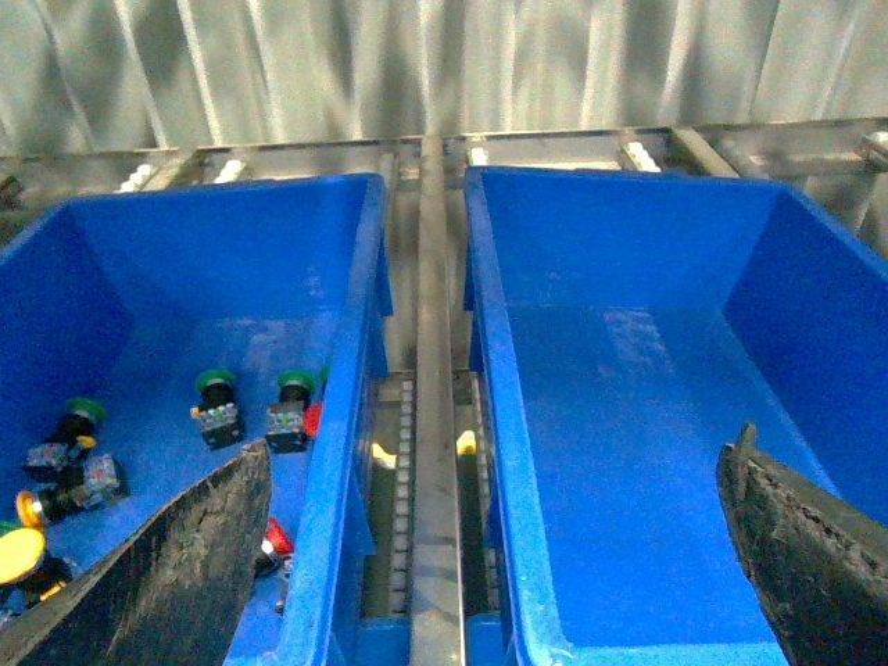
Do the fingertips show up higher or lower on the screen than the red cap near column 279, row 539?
The fingertips are higher in the photo.
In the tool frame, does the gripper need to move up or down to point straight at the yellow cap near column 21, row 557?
Go down.
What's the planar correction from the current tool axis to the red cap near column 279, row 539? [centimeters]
Shift 13.8 cm to the left and 28.1 cm down.
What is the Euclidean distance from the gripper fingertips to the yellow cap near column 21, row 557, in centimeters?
Around 38.9 cm to the yellow cap near column 21, row 557.
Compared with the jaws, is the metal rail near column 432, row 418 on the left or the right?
Should be left.
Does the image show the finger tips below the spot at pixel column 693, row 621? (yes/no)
No.
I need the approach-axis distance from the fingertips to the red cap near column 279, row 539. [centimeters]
21.9 cm along the approach axis.
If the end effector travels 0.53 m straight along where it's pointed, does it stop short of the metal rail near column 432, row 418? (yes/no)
No.
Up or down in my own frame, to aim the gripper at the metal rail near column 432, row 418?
The gripper should go down.
